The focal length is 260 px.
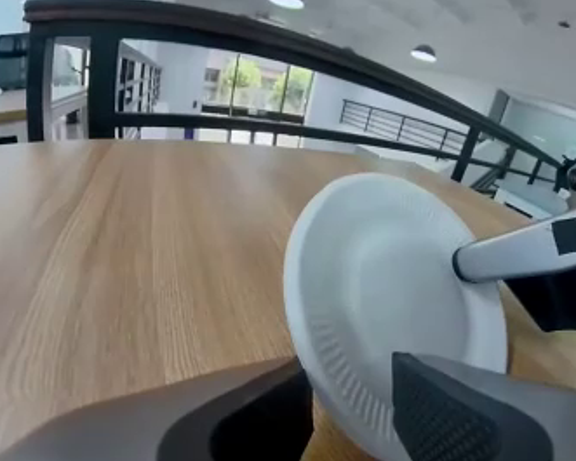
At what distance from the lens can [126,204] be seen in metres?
0.263

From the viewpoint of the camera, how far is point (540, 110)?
12.493ft

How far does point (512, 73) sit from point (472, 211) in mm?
6106

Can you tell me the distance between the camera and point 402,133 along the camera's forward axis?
18.822 feet

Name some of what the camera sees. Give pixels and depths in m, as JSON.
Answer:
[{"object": "plate", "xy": [388, 300], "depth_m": 0.134}]

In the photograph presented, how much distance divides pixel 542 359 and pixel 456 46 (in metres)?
6.862

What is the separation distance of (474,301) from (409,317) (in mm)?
54

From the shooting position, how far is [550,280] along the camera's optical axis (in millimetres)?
121

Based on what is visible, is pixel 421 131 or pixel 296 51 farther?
pixel 421 131

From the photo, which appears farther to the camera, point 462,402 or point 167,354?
point 167,354

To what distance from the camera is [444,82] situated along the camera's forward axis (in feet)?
15.938

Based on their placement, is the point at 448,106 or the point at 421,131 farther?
the point at 421,131

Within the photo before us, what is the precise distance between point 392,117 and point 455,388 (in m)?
6.917

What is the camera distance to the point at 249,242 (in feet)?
0.775

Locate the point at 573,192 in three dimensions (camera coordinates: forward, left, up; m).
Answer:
(0.126, -0.215, 0.030)

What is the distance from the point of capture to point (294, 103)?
6569 millimetres

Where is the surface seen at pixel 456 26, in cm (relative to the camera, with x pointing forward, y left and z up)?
(411.4, -345.5, 461.6)

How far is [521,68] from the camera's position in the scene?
134.98 inches
